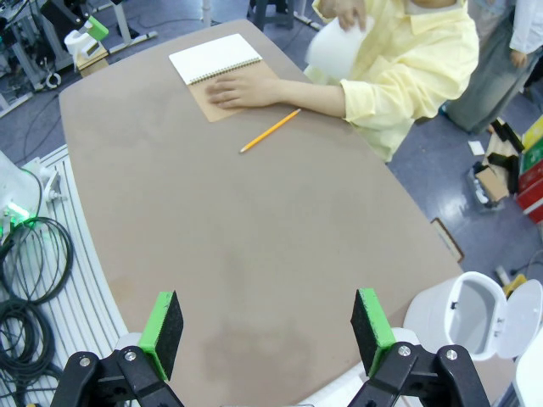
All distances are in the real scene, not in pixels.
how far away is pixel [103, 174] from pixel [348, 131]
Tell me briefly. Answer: Pixel [348, 131] and pixel [103, 174] are 21.0 inches apart.
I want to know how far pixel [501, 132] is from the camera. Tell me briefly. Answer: The depth of pixel [501, 132] is 77.0 inches.
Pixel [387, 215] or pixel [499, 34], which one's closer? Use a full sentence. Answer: Of pixel [499, 34] and pixel [387, 215], the shallower in depth is pixel [387, 215].
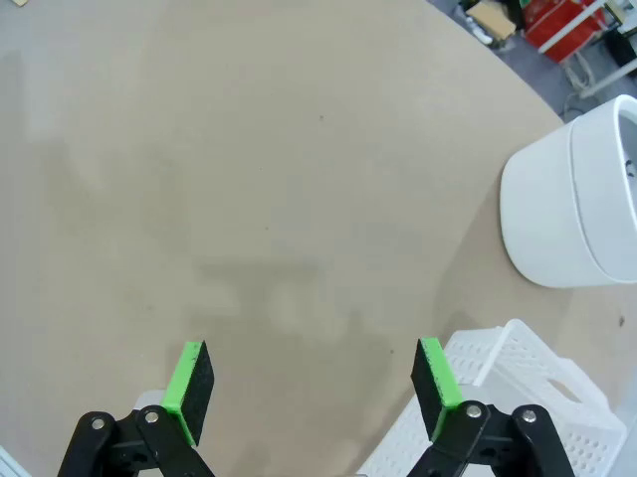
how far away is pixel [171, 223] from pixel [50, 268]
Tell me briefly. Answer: Pixel [50, 268] and pixel [171, 223] are 4.1 inches apart.
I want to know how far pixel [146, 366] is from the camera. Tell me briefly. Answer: The depth of pixel [146, 366] is 8.8 inches.
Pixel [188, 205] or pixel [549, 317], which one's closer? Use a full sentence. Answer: Of pixel [549, 317] and pixel [188, 205], the shallower in depth is pixel [188, 205].
